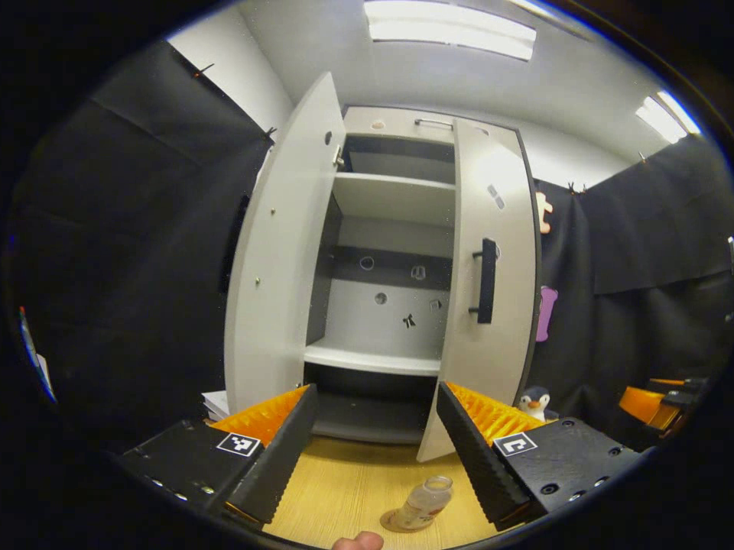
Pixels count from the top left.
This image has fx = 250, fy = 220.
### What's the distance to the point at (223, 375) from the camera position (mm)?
863 millimetres

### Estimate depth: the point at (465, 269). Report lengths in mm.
380 millimetres

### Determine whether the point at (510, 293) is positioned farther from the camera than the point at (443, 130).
no

